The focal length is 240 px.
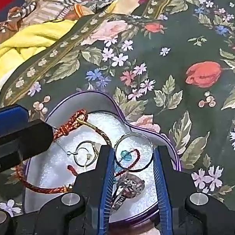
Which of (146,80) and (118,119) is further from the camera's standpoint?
(146,80)

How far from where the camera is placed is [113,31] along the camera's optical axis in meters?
0.245

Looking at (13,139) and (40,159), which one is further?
(40,159)

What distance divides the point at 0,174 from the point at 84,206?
0.464 ft

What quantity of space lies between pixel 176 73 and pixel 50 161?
0.119 m

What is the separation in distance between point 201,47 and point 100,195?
157mm

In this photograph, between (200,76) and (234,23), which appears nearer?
(200,76)

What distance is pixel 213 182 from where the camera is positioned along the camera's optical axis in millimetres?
141

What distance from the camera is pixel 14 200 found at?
0.554 feet

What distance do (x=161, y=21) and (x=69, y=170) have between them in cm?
17.6

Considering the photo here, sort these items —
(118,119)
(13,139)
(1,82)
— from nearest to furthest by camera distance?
(13,139), (118,119), (1,82)

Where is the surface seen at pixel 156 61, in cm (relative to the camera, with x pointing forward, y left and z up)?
(20.9, -3.5, 5.0)

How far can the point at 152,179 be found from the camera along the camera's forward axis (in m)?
0.137

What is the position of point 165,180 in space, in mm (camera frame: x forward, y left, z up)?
(91, -19, -25)

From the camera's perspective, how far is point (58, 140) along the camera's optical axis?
16.2 cm

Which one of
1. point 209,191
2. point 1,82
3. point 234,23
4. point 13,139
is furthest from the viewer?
point 234,23

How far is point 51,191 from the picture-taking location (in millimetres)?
139

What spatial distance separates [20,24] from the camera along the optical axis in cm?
68.3

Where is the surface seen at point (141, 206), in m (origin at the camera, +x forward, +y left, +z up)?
(0.128, -0.013, -0.051)

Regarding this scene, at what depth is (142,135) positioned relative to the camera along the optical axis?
15.5 cm

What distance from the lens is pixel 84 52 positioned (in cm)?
23.7

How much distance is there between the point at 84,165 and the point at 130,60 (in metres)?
0.114

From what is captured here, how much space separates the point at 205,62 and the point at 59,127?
121mm
